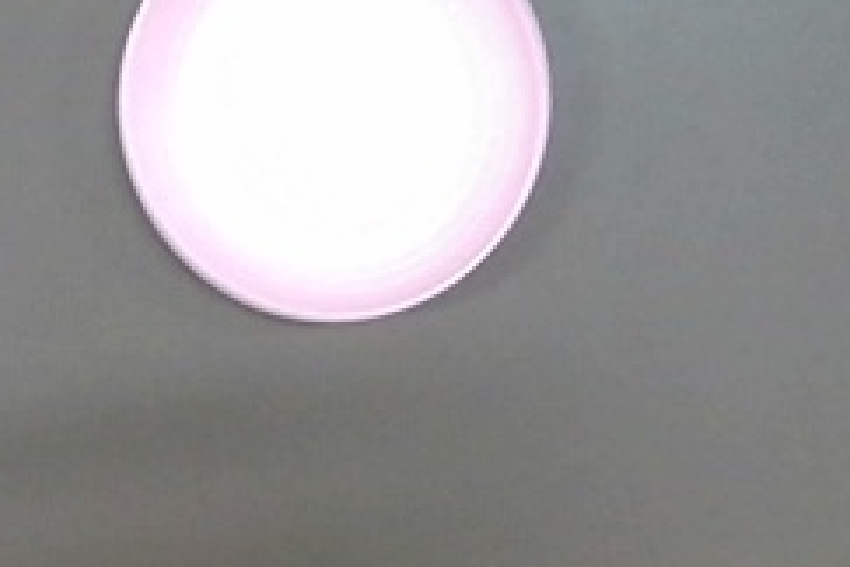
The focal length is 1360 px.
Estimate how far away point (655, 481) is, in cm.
68.9
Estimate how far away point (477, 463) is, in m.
0.687
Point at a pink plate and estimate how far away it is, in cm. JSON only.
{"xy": [337, 68], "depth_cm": 63.2}
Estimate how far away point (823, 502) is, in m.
0.690
